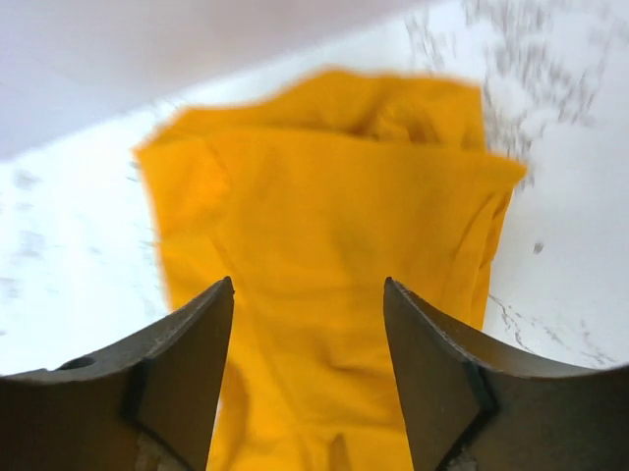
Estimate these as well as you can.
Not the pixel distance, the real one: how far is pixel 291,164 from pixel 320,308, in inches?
4
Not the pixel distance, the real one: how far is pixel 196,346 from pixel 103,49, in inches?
10
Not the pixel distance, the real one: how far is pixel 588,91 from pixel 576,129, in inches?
1
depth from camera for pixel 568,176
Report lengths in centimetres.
21
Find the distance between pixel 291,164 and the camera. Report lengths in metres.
0.24
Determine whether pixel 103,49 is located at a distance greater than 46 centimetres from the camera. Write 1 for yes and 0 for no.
0
